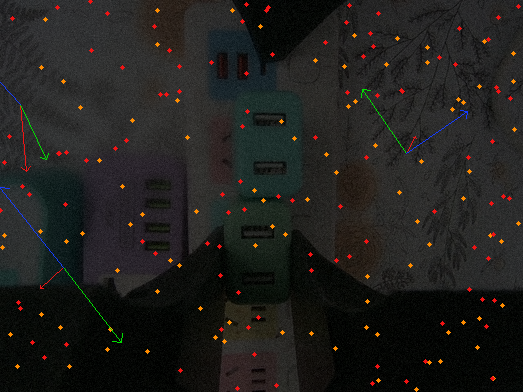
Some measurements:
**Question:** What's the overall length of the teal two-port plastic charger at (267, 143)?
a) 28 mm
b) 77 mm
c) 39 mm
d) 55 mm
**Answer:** c

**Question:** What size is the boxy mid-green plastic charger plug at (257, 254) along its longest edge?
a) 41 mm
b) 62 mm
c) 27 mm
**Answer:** a

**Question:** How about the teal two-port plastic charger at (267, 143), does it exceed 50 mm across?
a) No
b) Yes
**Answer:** a

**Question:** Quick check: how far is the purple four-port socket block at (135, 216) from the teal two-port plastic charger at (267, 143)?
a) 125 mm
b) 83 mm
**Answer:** b

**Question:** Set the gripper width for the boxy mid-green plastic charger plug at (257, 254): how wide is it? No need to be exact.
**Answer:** 25 mm

